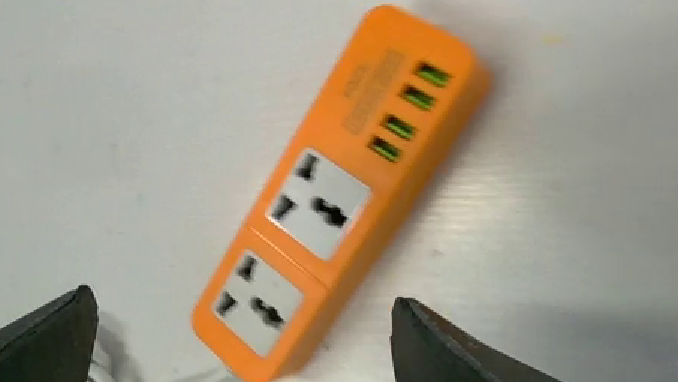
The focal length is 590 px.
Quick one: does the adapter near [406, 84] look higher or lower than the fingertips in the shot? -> Higher.
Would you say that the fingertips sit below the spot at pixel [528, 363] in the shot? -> No.
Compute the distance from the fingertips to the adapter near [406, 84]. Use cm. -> 11.5 cm.
